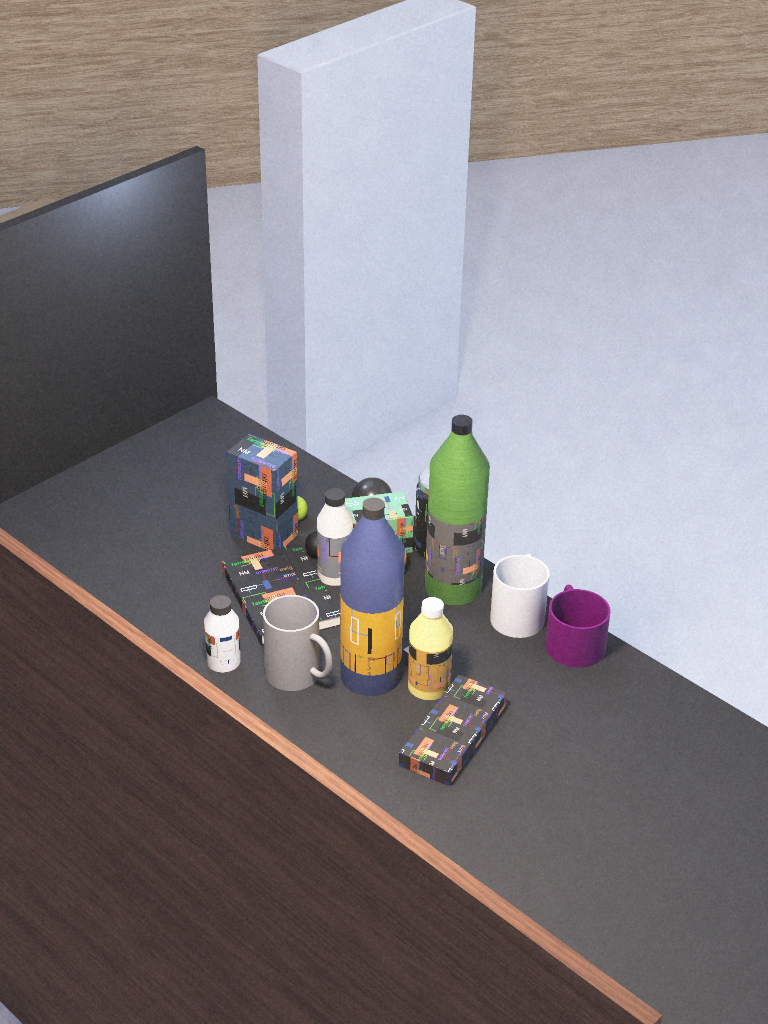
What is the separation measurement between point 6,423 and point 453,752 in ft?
3.054

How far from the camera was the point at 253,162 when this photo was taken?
5.617m

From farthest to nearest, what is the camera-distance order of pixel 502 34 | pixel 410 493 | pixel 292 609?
pixel 502 34 > pixel 410 493 > pixel 292 609

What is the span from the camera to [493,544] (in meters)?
4.143

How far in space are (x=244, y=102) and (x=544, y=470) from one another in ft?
6.061

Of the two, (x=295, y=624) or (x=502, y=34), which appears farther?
(x=502, y=34)

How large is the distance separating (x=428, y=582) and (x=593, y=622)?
0.259 metres

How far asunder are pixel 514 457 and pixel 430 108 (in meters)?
0.938

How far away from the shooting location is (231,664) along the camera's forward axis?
8.084 feet

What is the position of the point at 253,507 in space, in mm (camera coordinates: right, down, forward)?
(-204, -7, 2658)

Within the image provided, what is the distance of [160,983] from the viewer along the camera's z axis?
2.479 metres

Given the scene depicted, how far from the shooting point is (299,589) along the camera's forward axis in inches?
101.87

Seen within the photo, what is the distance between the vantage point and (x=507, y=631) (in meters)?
2.537

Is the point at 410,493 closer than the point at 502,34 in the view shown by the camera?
Yes

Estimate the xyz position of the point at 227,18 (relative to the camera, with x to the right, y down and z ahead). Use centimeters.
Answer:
(-48.8, -153.9, 530.3)

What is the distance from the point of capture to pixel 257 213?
5494 mm

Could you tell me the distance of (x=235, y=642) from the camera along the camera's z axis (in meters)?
2.446
